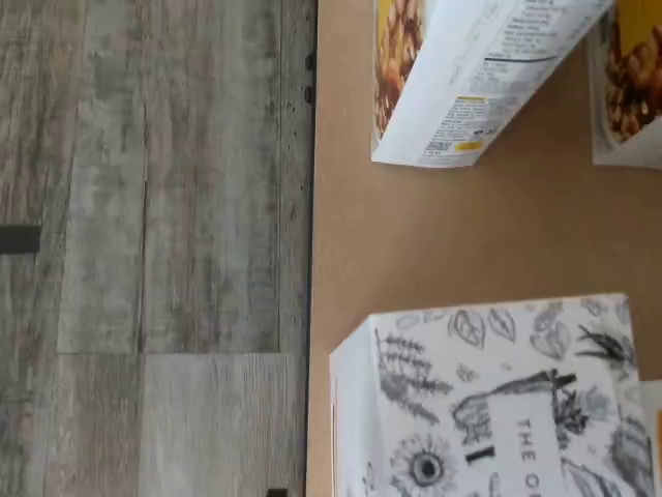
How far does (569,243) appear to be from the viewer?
13.70 inches

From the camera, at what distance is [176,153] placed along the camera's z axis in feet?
1.367

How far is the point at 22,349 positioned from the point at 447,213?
0.878ft

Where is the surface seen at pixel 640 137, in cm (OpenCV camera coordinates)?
(15.3, -6.2, 32.0)

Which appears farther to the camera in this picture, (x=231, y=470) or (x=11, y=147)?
(x=11, y=147)

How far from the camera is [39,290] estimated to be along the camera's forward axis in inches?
15.35

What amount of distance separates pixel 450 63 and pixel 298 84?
216 millimetres

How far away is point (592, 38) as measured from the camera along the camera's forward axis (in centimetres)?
36.1

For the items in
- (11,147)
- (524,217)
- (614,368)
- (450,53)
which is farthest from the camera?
(11,147)

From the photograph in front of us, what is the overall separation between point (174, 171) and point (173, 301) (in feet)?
0.286

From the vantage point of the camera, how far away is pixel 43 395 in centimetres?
37.8

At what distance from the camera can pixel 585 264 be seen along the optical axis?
1.137ft

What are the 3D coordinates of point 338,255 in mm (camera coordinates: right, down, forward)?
(-1, -3, 337)

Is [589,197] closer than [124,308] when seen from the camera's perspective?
Yes

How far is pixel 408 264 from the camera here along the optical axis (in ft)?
1.111

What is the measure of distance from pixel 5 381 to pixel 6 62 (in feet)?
0.690

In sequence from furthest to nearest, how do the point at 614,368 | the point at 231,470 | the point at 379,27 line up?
the point at 231,470, the point at 379,27, the point at 614,368

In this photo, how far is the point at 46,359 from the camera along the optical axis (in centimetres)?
38.2

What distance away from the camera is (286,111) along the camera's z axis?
1.413 feet

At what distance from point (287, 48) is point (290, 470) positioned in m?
0.283

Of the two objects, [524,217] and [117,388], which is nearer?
[524,217]

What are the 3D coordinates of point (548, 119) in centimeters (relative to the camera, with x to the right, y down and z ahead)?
(12.0, -8.1, 36.1)
